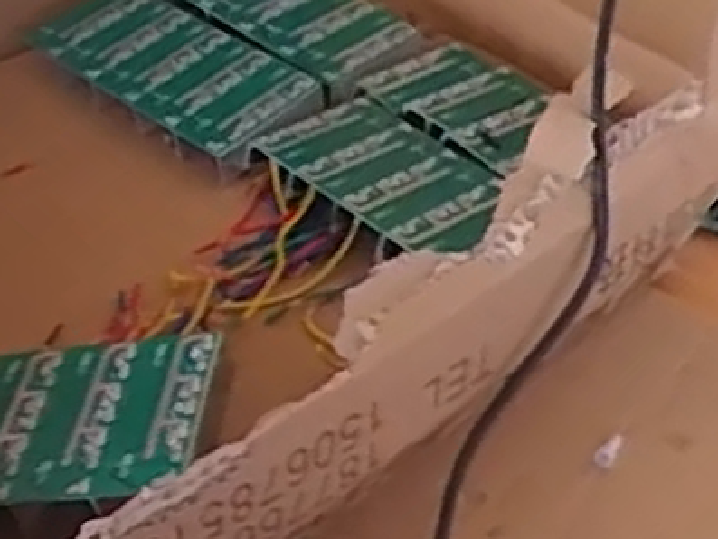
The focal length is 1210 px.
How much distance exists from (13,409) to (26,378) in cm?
1.6

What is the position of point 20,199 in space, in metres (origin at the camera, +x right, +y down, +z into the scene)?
(-0.184, -0.038, 0.651)

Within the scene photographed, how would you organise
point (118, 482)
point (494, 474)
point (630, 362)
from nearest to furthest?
point (118, 482), point (494, 474), point (630, 362)

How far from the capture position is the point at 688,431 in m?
0.60

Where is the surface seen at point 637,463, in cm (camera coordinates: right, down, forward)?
(13.0, 9.1, 57.9)

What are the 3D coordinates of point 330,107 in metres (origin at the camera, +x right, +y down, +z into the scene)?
(-0.016, -0.089, 0.667)

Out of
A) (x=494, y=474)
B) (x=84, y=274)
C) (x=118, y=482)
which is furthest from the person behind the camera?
(x=84, y=274)

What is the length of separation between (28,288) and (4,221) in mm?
53

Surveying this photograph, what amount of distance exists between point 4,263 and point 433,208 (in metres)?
0.26

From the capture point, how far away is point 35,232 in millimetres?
674

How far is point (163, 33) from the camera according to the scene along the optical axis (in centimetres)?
69.4

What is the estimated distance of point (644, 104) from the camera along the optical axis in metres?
0.54

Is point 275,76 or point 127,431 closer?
point 127,431

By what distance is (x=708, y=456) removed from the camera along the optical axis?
58.9 cm

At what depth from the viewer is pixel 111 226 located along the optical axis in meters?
0.68

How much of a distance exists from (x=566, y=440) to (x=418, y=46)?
257 millimetres

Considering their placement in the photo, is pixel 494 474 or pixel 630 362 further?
pixel 630 362

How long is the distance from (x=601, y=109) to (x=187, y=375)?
0.698 feet

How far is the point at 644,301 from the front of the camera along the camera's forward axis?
0.66m

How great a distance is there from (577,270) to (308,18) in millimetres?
278

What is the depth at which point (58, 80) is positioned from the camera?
669mm

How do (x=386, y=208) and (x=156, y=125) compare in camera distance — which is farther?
(x=156, y=125)

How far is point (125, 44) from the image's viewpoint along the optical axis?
2.255ft
